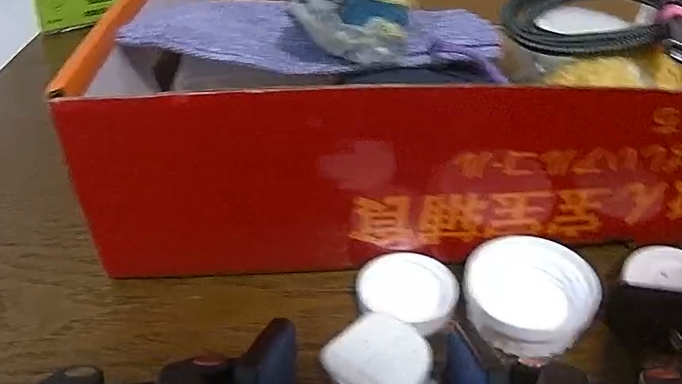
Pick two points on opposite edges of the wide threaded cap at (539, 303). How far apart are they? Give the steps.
Real span ≈ 4.3 cm
Endpoints: (465, 262), (586, 329)
Apparent span = √((586 − 465)² + (329 − 262)²) = 138 px
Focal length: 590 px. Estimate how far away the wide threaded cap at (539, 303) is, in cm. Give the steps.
Depth = focal length × real span / apparent span = 590 × 4.3 / 138 = 18.4 cm
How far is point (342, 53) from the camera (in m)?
0.198
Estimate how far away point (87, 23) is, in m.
0.398
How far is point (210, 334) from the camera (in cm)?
17.6
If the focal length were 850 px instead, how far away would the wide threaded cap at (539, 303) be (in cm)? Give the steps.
Depth = focal length × real span / apparent span = 850 × 4.3 / 138 = 26.5 cm
